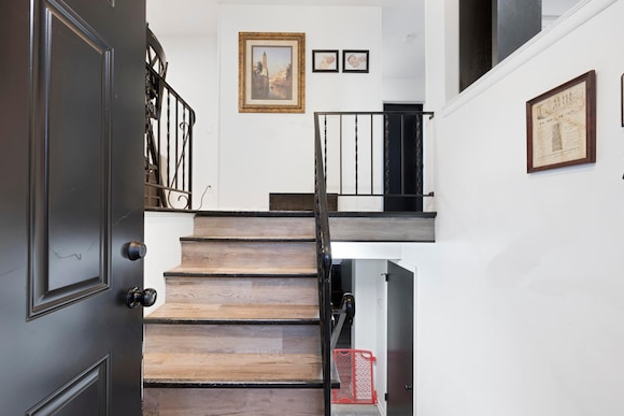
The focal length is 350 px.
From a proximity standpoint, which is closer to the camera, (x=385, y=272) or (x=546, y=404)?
(x=546, y=404)

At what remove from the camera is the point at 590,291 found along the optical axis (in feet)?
4.01

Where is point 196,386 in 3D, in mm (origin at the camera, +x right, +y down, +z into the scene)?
(-522, 805, 1562)

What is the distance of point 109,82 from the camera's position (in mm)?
843

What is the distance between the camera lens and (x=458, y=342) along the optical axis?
221 cm

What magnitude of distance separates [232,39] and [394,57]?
273 cm

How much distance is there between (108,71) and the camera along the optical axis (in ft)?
2.75

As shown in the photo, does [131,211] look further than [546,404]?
No

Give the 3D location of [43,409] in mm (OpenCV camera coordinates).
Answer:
(-459, 344, 585)

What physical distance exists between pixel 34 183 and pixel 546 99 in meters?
1.70

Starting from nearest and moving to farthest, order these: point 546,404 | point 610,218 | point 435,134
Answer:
point 610,218
point 546,404
point 435,134

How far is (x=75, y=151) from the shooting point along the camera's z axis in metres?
0.71

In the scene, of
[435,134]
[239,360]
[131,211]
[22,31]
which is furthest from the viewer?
[435,134]

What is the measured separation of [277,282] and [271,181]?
86.2 inches

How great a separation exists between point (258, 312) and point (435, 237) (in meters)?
1.47

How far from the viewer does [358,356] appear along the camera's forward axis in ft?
15.8

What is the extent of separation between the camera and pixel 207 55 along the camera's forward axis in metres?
4.75

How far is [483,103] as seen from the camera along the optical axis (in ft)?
6.51

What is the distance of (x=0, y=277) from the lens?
516 millimetres

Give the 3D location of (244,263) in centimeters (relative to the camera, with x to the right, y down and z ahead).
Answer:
(-48, 40, 247)

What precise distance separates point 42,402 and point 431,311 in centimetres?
256

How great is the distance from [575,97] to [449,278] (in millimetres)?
1395
